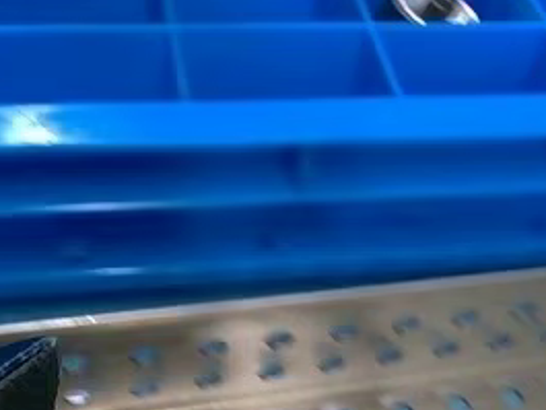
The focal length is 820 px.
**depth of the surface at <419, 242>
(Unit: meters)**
0.211 m

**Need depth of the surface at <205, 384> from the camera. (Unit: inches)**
7.2 in

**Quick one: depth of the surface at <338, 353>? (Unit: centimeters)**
18.7 cm

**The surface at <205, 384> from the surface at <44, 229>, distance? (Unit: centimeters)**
5.1 cm

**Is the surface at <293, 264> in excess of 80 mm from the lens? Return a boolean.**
true

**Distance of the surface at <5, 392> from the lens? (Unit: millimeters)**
78 mm

